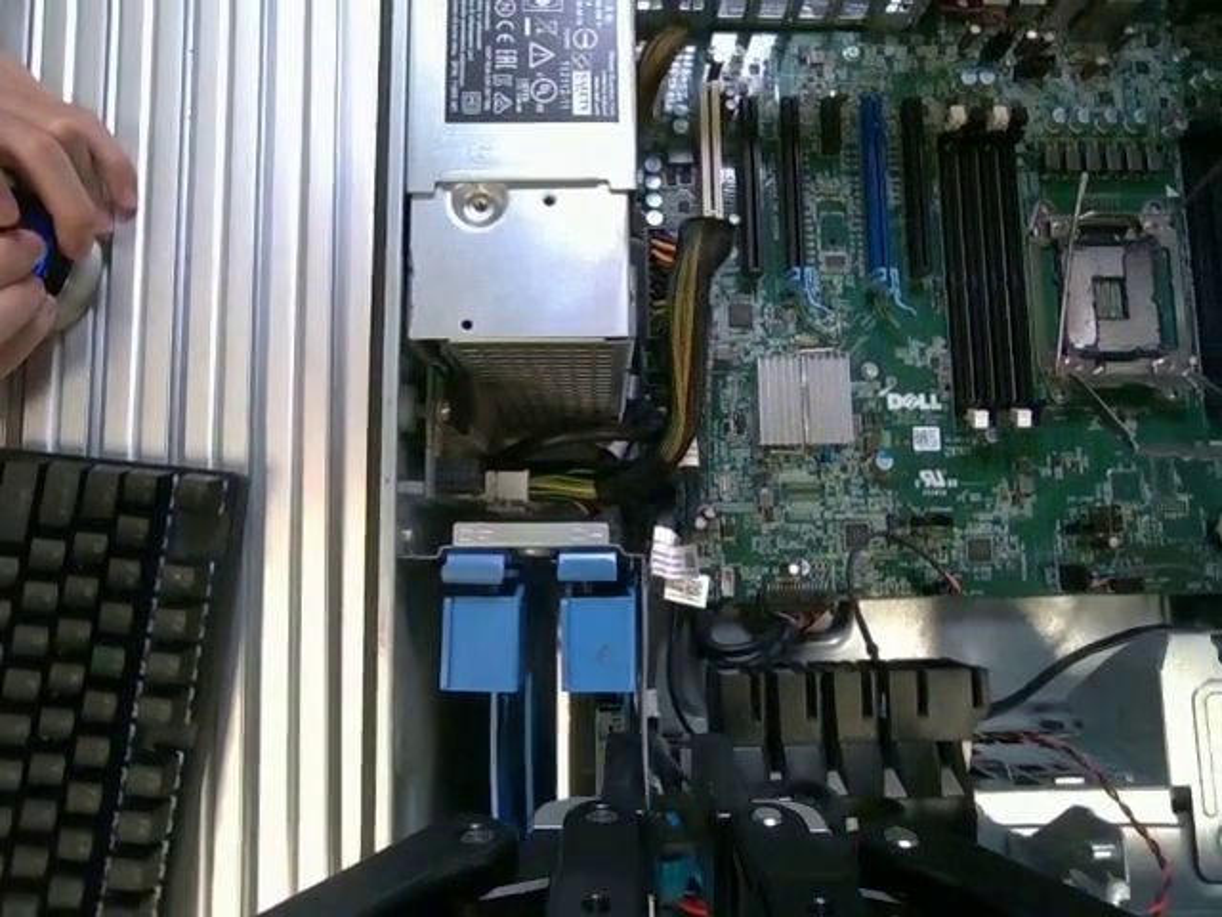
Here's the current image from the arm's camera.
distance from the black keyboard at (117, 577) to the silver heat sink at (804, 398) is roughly 316 mm
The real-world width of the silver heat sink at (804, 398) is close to 42 mm.
